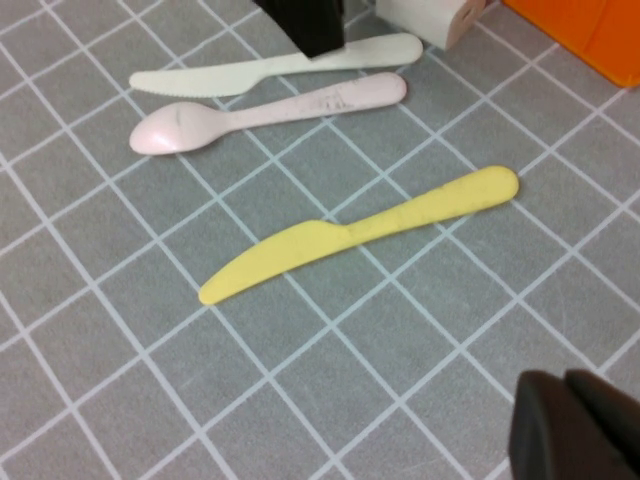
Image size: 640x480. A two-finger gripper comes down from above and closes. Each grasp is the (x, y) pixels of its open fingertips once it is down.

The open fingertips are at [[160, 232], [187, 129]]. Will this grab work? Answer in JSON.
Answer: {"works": false, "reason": "finger_hits_object"}

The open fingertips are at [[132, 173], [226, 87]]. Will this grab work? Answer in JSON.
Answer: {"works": false, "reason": "slips"}

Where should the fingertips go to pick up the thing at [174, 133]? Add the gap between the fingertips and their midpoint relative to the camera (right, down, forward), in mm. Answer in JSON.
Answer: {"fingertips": [[159, 185], [188, 77]], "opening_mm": 77, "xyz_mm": [-84, -74, 356]}

